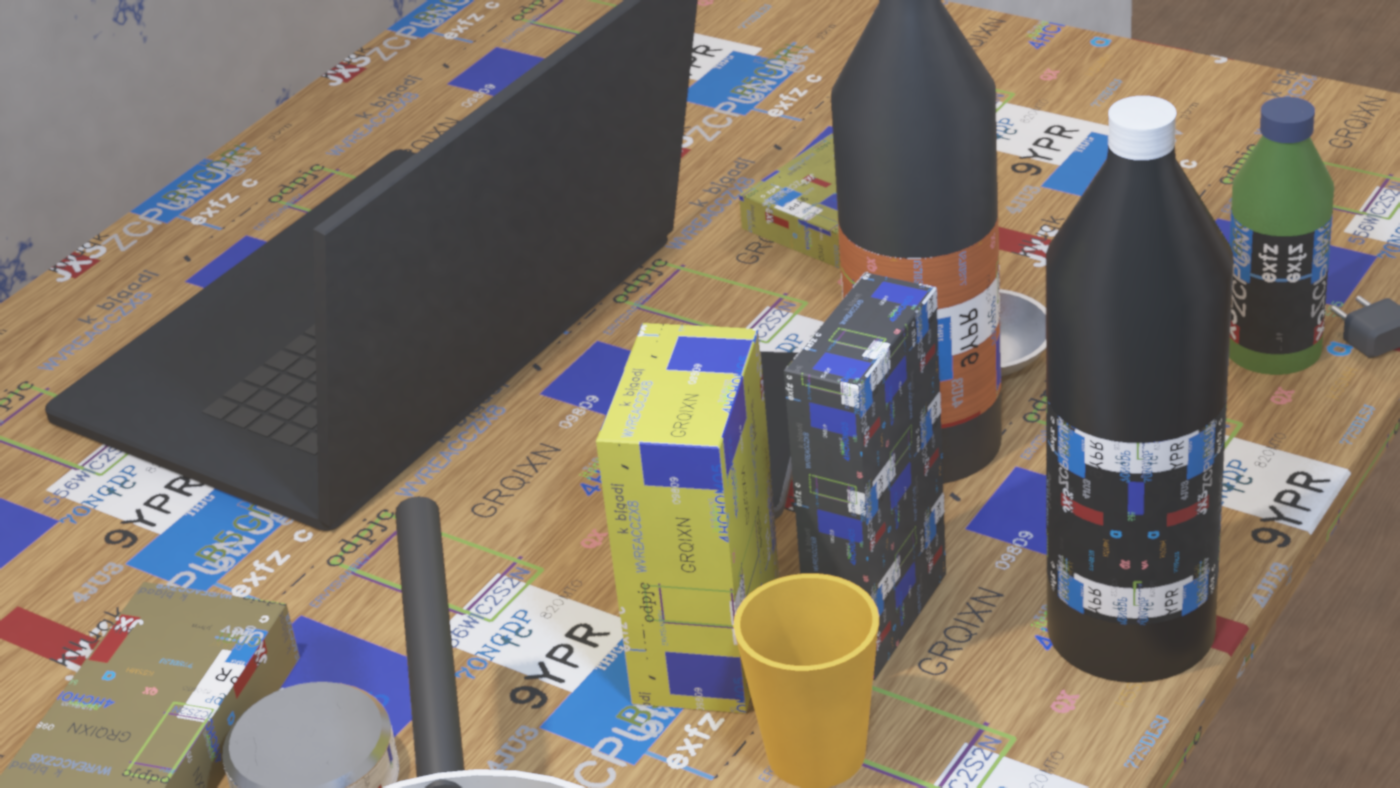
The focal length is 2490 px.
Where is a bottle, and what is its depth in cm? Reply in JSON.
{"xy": [1136, 410], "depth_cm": 118.0}
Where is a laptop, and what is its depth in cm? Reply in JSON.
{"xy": [411, 284], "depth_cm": 138.6}
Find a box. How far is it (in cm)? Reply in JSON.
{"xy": [688, 510], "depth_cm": 121.3}
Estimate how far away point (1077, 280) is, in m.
1.159
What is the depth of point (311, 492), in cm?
145.2
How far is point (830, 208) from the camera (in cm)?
162.5
